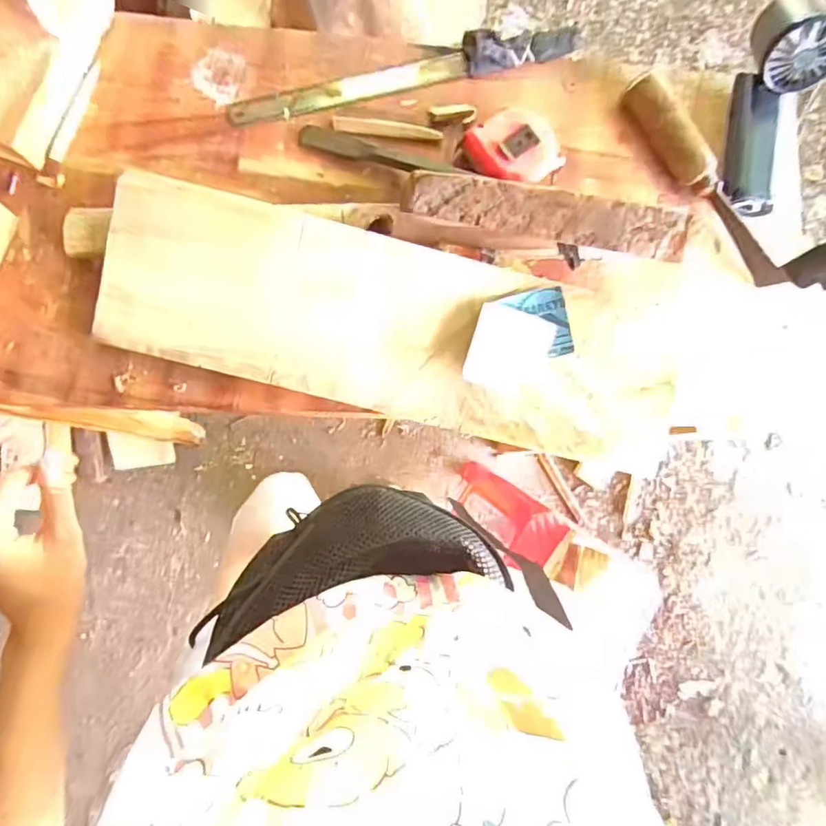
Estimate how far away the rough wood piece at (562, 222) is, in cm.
41.2
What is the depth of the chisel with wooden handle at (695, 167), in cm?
47.4
